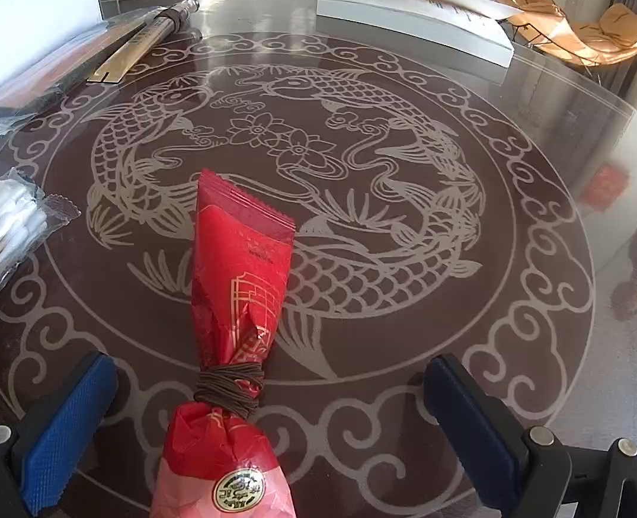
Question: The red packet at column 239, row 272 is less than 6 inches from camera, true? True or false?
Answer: true

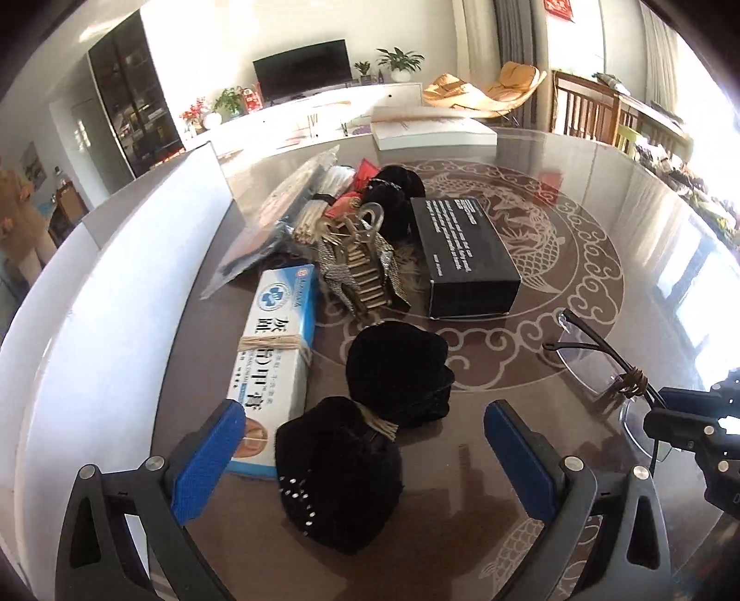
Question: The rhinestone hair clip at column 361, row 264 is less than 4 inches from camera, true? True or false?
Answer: false

